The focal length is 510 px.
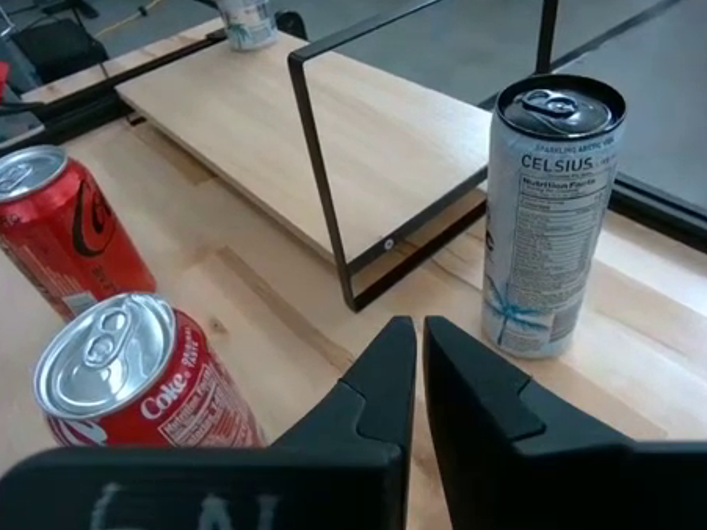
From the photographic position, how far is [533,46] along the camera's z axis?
2.392 meters

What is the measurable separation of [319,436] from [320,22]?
327.0 centimetres

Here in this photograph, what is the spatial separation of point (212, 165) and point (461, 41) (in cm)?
245.9

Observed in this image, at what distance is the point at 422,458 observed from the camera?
274 millimetres

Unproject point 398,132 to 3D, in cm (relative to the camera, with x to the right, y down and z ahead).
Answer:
(3.8, -10.9, 41.9)

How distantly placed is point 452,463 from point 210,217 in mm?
402

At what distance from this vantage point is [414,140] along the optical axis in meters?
0.408

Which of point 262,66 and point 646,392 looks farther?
point 262,66

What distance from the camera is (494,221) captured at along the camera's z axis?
0.248 metres

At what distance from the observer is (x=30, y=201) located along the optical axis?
290 mm

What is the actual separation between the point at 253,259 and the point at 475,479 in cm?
34.9

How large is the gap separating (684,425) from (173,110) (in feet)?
1.611

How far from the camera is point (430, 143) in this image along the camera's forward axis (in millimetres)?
401

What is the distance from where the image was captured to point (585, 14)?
255.8 cm

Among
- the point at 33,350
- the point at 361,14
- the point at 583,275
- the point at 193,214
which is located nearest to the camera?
the point at 583,275

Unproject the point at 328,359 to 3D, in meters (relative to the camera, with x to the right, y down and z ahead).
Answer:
(-0.016, 0.060, 0.327)

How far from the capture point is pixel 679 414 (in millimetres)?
266

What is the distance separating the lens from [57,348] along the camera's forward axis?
20.3 centimetres

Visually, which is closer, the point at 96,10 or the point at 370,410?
the point at 370,410

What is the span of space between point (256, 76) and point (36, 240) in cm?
30.7

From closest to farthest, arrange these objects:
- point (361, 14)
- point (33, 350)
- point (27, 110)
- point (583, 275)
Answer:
point (583, 275) → point (33, 350) → point (27, 110) → point (361, 14)

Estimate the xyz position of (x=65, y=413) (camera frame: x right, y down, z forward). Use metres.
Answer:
(-0.100, 0.052, 0.183)

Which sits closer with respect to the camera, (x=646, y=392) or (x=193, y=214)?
(x=646, y=392)
